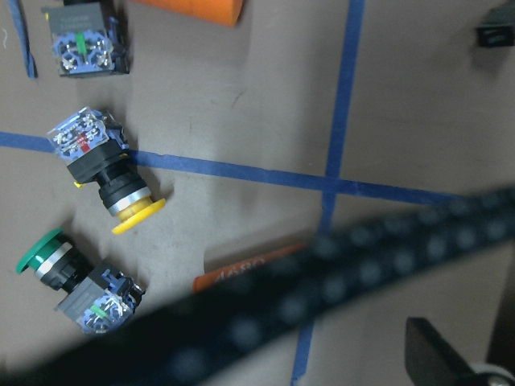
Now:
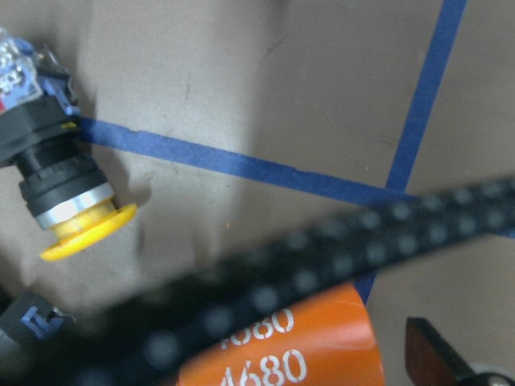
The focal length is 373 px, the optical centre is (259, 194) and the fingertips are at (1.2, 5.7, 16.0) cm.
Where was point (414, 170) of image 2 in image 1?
[342, 162]
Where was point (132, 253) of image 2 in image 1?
[166, 231]
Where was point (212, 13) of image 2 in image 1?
[200, 80]
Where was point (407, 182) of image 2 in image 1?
[339, 171]
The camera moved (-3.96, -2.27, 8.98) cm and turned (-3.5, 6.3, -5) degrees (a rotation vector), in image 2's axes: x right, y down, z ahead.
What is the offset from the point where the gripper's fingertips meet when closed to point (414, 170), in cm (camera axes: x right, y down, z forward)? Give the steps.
Match in image 1: (342, 162)
Lens distortion: small
Corrected for the turn = (342, 162) rotated by (3.5, -6.3, 5) degrees = (304, 145)
Parallax in x = 304 - 414 = -110 px
Pixels from centre = 304 - 259 = 45 px
Depth = (focal length · move right - pixels from centre · move ahead) / parallax = (373 · (-3.96) - 45 · 8.98) / (-110) = (-1477.08 - 404.1) / (-110) = -1881.18 / (-110) = 17.1 cm
Right of the camera = (x - centre x) · depth / focal length = (414 - 259) · 17.1 / 373 = 7.1 cm
Down from the camera = (y - centre y) · depth / focal length = (170 - 194) · 17.1 / 373 = -1.1 cm
Offset = (right, down, depth) - fingertips = (7.1, -1.1, 17.1) - (1.2, 5.7, 16.0) = (5.9, -6.8, 1.1) cm
Between the fingers? no
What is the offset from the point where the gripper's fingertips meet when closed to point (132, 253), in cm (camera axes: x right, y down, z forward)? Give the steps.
Match in image 1: (166, 231)
Lens distortion: small
Corrected for the turn = (166, 231) rotated by (3.5, -6.3, 5) degrees = (119, 199)
Parallax in y = 199 - 253 = -54 px
Pixels from centre = 199 - 194 = 5 px
Depth = (focal length · move down - pixels from centre · move ahead) / parallax = (373 · (-2.27) - 5 · 8.98) / (-54) = (-846.71 - 44.9) / (-54) = -891.61 / (-54) = 16.5 cm
Right of the camera = (x - centre x) · depth / focal length = (132 - 259) · 16.5 / 373 = -5.6 cm
Down from the camera = (y - centre y) · depth / focal length = (253 - 194) · 16.5 / 373 = 2.6 cm
Offset = (right, down, depth) - fingertips = (-5.6, 2.6, 16.5) - (1.2, 5.7, 16.0) = (-6.8, -3.1, 0.5) cm
Between the fingers? no
